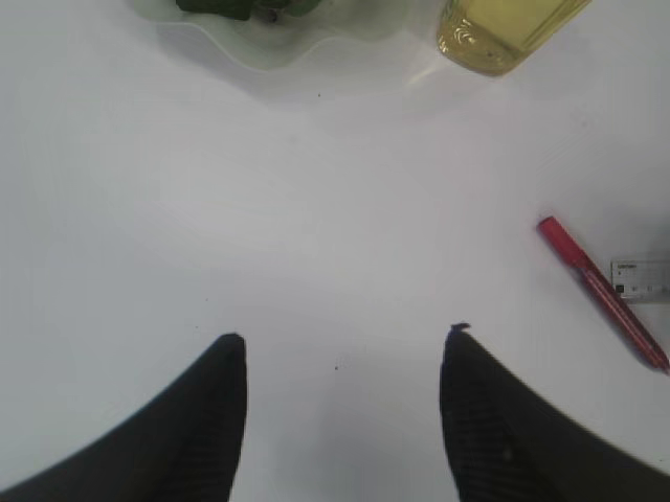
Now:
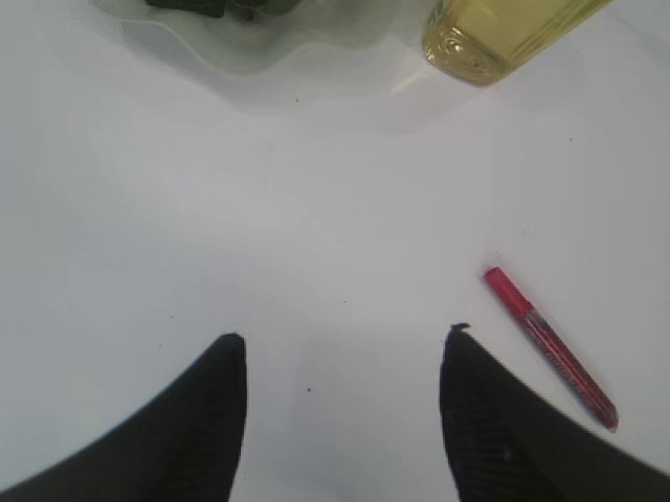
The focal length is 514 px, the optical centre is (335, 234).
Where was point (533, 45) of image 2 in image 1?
[542, 33]
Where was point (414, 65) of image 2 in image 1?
[428, 58]
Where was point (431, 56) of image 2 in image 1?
[445, 49]
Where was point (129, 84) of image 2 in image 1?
[164, 84]
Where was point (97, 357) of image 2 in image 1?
[140, 336]
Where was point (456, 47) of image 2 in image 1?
[470, 39]
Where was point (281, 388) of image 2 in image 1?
[309, 365]
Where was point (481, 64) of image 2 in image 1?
[494, 54]
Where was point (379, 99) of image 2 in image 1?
[397, 91]
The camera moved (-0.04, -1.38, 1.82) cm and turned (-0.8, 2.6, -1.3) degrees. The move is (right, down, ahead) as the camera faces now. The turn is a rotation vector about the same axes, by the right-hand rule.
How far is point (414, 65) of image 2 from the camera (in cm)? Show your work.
Match in image 1: (428, 58)
Lens distortion: small
With the camera's turn undone = (428, 58) rotated by (0.8, -2.6, 1.3) degrees = (409, 53)
Parallax in y = 53 - 65 = -12 px
Pixels from centre = 53 - 234 = -181 px
Depth = (focal length * move down - pixels from centre * move ahead) / parallax = (514 * (-1.38) - (-181) * 1.82) / (-12) = (-709.32 - (-329.42)) / (-12) = -379.9 / (-12) = 31.7 cm
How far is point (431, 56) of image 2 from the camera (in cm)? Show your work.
Match in image 1: (445, 49)
Lens distortion: small
With the camera's turn undone = (445, 49) rotated by (0.8, -2.6, 1.3) degrees = (426, 45)
Parallax in y = 45 - 56 = -11 px
Pixels from centre = 45 - 234 = -189 px
Depth = (focal length * move down - pixels from centre * move ahead) / parallax = (514 * (-1.38) - (-189) * 1.82) / (-11) = (-709.32 - (-343.98)) / (-11) = -365.34 / (-11) = 33.2 cm
